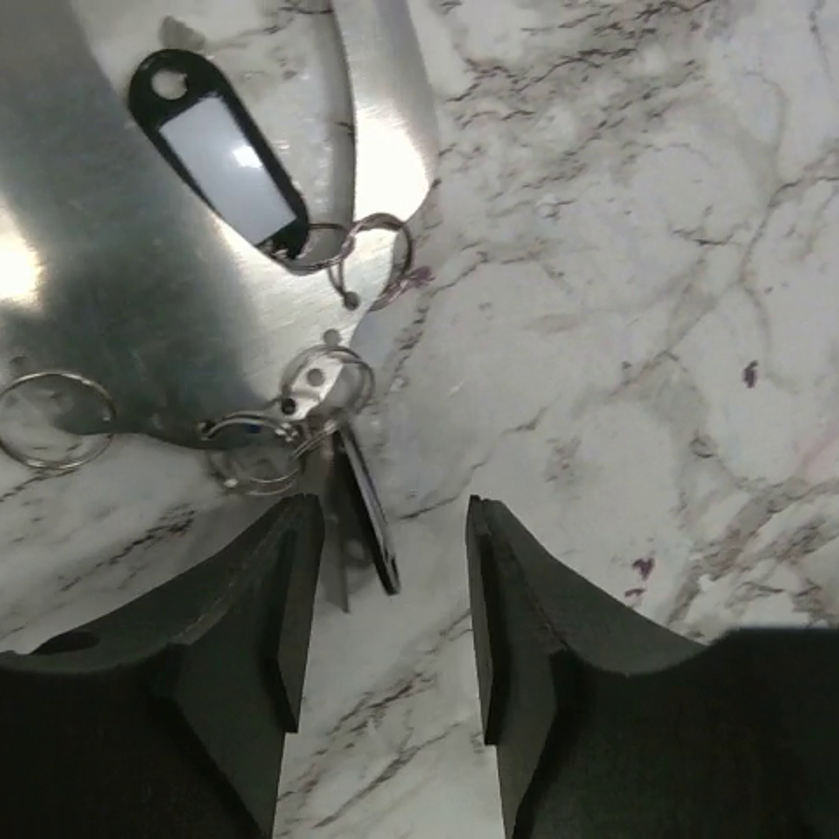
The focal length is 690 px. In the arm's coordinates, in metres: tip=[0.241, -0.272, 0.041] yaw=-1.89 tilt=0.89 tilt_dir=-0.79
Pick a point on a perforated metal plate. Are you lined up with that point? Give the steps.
Perforated metal plate: at (93, 270)
Spot straight below the gripper: (346, 493)
Gap right in the picture ≈ -0.055 m
Gap up in the picture ≈ 0.051 m
Picture right, in the arm's axes = (cos(yaw), sin(yaw)) = (cos(-1.89), sin(-1.89)) = (-0.314, -0.949)
Picture up, in the arm's axes = (-sin(yaw), cos(yaw)) = (0.949, -0.314)
Move = gap right × picture right + gap up × picture up = -0.055 × (-0.314, -0.949) + 0.051 × (0.949, -0.314) = (0.066, 0.036) m
Target = tip + move = (0.241, -0.272) + (0.066, 0.036) = (0.307, -0.236) m
Distance to move = √(0.066² + 0.036²) = 0.075 m
Lined up (within 0.02 m)? 0.075 ≥ 0.02, so no
